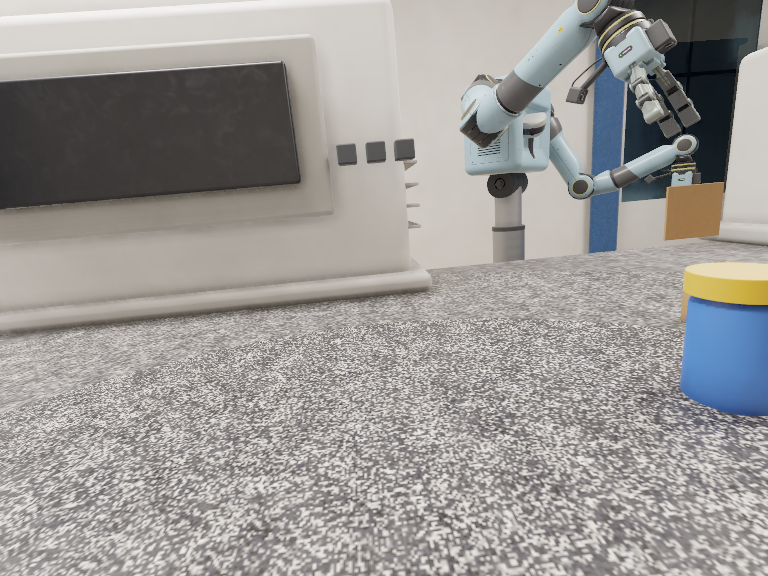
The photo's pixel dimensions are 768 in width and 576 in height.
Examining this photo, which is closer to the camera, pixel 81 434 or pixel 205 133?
pixel 81 434

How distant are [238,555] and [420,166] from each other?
278.2 cm

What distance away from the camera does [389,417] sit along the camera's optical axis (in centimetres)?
38.8

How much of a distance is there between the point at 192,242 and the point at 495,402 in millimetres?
756

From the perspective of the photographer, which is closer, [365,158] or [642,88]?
[642,88]

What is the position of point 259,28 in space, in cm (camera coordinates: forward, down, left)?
(77.3, -53.6, 25.7)

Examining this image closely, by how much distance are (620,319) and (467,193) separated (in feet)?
7.835

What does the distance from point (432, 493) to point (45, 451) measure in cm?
39.6

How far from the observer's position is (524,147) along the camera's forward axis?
1.280 m

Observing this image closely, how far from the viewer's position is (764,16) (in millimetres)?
2726

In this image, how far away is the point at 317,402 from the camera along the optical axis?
431 mm

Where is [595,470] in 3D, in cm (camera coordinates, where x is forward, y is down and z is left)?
(29.1, 14.2, -16.5)

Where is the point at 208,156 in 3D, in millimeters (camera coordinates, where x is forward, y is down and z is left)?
(742, -261, 348)

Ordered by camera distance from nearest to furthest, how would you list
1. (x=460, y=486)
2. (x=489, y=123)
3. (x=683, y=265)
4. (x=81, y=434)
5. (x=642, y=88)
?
1. (x=460, y=486)
2. (x=81, y=434)
3. (x=642, y=88)
4. (x=489, y=123)
5. (x=683, y=265)

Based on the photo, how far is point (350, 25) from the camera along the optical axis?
784 millimetres

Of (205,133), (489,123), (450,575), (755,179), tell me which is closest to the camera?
(450,575)

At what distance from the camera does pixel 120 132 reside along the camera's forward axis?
72.1 centimetres

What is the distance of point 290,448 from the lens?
1.155ft

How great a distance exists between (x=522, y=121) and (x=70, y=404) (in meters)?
1.301

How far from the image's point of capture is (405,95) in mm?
2671

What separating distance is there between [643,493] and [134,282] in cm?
98.3

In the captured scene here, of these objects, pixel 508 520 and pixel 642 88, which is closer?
pixel 508 520

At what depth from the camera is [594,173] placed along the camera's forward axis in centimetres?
279.6
